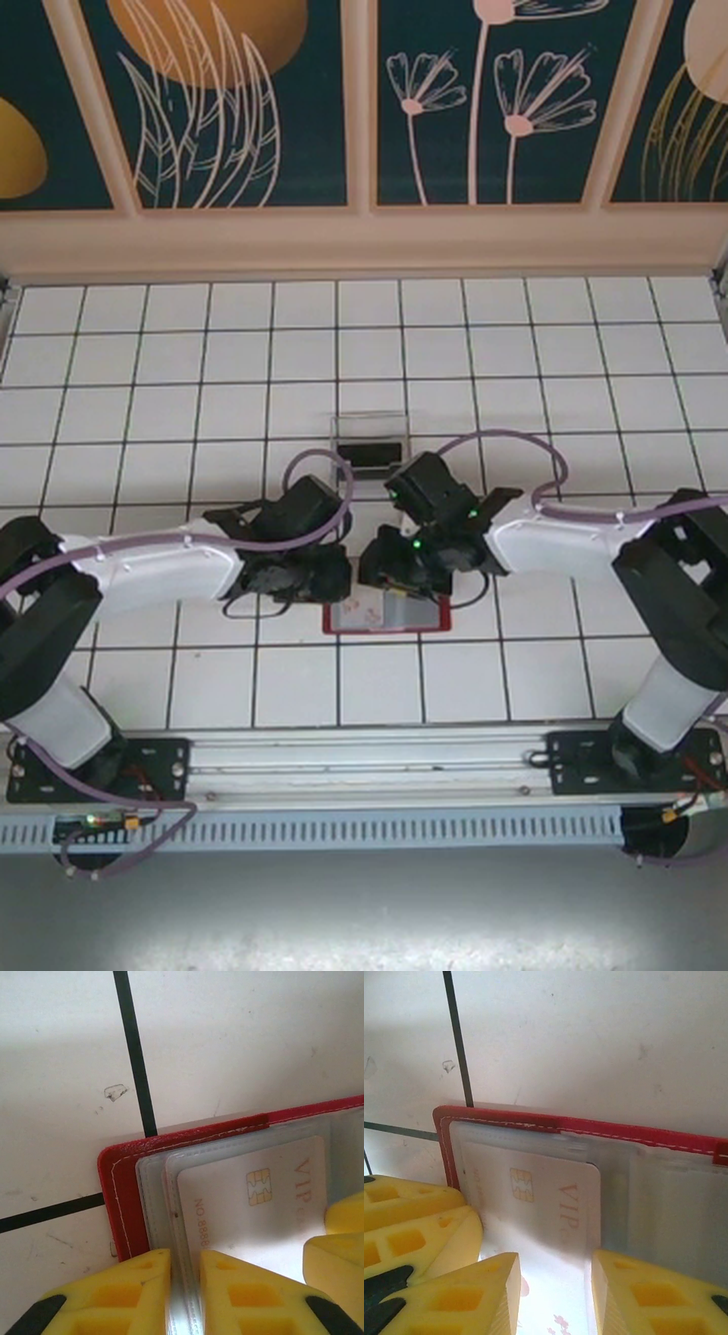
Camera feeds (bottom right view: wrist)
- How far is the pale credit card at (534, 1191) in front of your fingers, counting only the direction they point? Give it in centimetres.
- 1.4 centimetres
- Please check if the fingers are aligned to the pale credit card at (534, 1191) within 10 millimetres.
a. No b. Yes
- a. No
